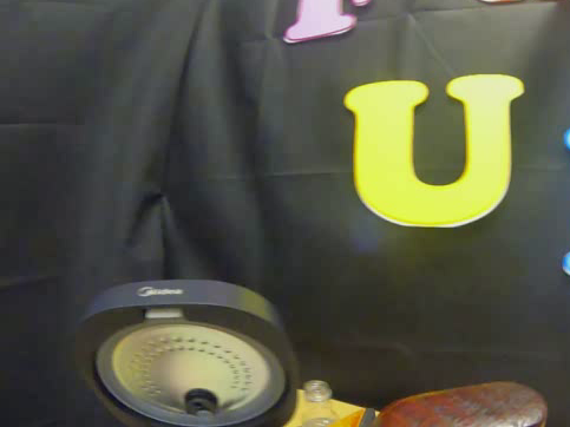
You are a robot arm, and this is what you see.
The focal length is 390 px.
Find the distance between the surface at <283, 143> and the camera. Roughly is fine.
Somewhere near 0.82 metres.
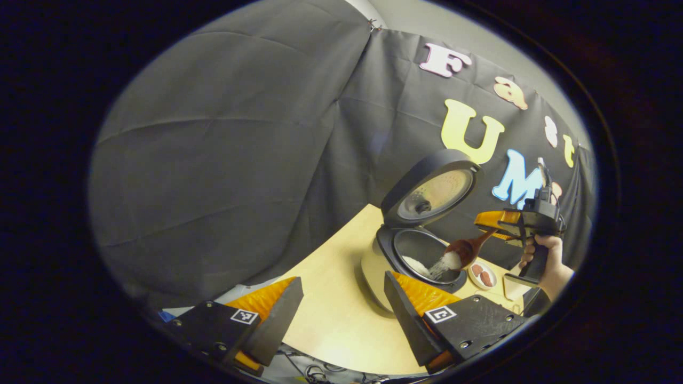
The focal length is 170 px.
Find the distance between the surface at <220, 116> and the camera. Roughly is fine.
Somewhere near 0.39 metres.
